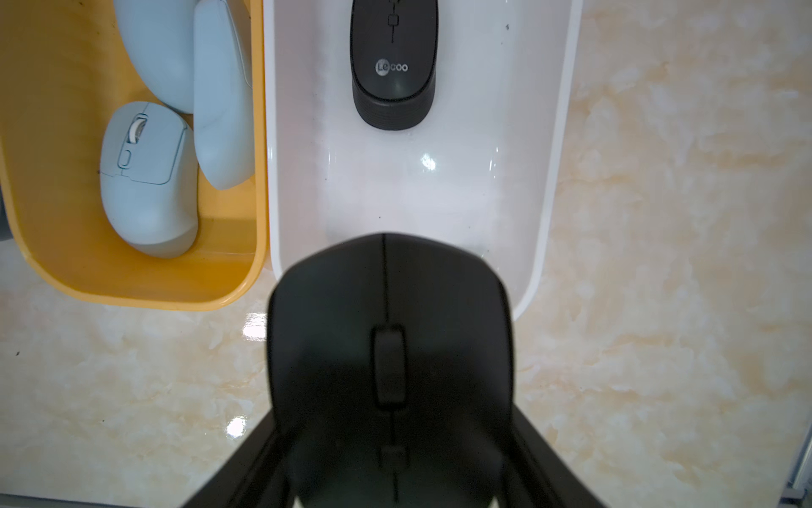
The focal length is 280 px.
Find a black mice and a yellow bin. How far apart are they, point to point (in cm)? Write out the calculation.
Black mice: at (393, 27), depth ≈ 18.2 cm
Yellow bin: at (69, 78), depth ≈ 19.5 cm
Offset in the image plane ≈ 22.6 cm
Depth offset = 19.5 − 18.2 = 1.3 cm
Total distance = √(offset in the image plane² + depth offset²) = √(22.6² + 1.3²) = 22.6 cm
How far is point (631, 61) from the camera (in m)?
0.204
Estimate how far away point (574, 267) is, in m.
0.233
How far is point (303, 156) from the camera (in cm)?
19.9
